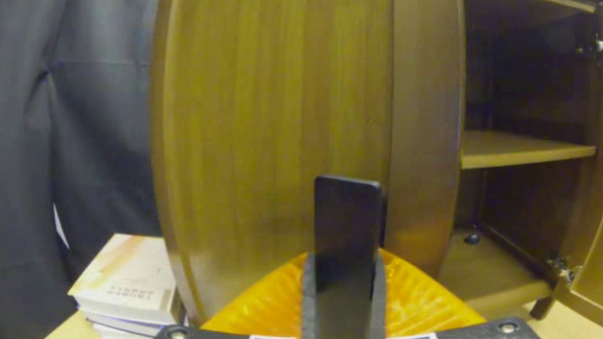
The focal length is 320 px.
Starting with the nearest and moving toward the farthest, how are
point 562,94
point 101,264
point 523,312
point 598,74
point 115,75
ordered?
point 598,74 → point 562,94 → point 523,312 → point 101,264 → point 115,75

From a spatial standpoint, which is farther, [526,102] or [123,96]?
[123,96]

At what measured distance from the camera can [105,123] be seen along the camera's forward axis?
82.7cm

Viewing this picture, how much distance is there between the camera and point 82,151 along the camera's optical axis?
0.82 m

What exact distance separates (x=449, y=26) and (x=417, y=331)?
0.491 ft

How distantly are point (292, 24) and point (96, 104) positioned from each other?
0.89 meters

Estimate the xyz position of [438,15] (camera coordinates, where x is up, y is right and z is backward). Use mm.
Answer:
(84, 68, -127)

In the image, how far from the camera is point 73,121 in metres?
0.79

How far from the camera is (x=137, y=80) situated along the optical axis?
0.83 m

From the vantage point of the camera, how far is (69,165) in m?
0.81

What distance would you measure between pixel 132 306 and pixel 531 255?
0.70 metres

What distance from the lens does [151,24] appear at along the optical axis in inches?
31.65

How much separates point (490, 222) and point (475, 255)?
0.414 ft

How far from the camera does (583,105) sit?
32.6 cm

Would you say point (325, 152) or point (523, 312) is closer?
point (325, 152)

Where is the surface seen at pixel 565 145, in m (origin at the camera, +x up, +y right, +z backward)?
(0.015, 0.378, -0.341)

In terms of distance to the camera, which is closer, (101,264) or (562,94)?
(562,94)

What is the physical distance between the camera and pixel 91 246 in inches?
35.28

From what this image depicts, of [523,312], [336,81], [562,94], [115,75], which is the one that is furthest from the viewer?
[115,75]

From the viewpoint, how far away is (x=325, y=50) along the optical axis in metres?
0.17

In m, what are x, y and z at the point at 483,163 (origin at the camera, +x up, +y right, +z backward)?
(-0.001, 0.213, -0.330)

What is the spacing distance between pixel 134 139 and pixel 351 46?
887 millimetres

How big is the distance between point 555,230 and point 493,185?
0.25m
